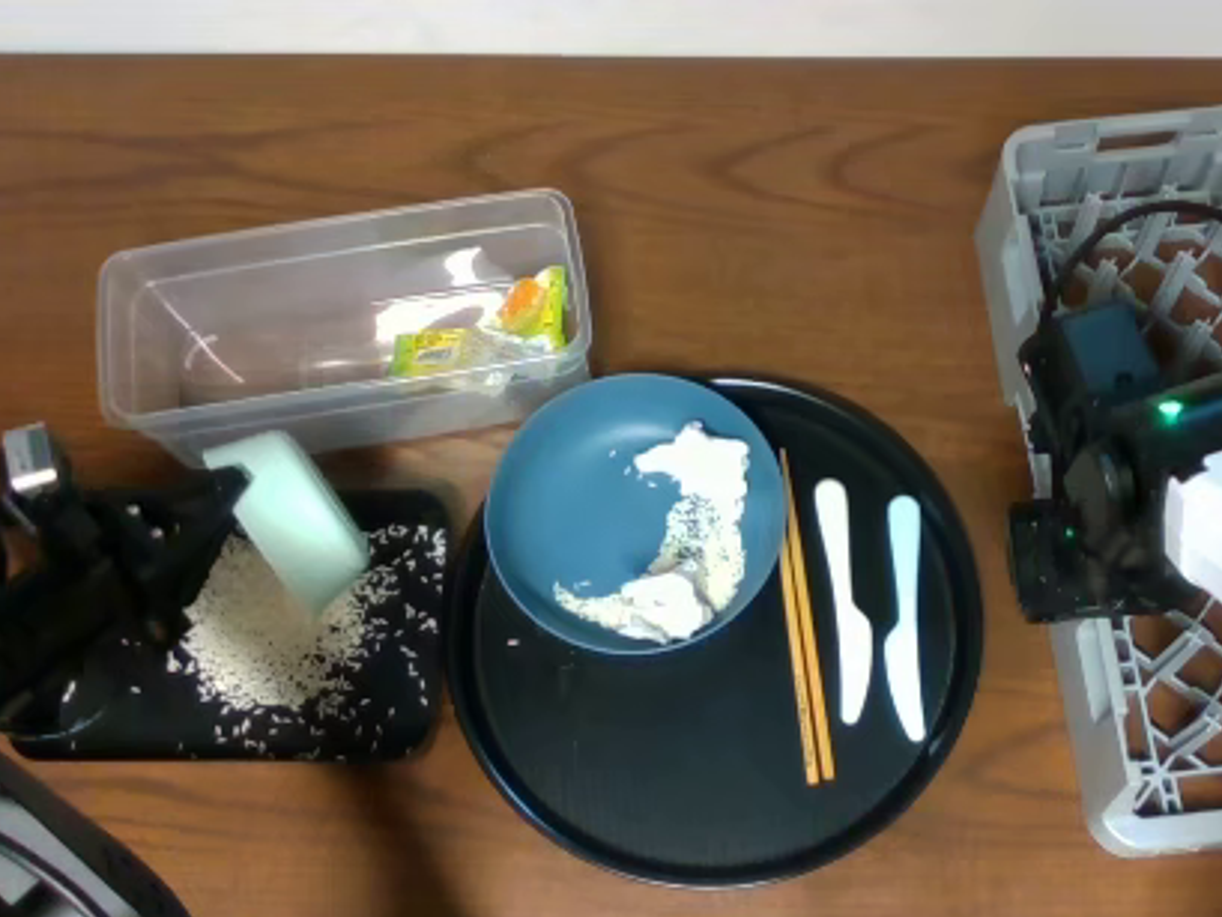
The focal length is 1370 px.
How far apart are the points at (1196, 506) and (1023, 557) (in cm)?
20.6
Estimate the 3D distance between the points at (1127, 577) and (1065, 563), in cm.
4.0
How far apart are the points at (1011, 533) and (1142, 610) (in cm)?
8.8
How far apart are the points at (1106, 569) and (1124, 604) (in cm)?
5.3
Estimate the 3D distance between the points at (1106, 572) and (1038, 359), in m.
0.12
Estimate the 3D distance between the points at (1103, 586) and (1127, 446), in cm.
15.8
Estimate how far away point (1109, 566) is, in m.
0.71
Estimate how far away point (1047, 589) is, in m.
0.76
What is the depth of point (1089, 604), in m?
0.75
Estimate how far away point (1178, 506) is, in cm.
57.0
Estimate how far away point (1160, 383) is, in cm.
66.0
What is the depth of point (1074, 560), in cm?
73.2
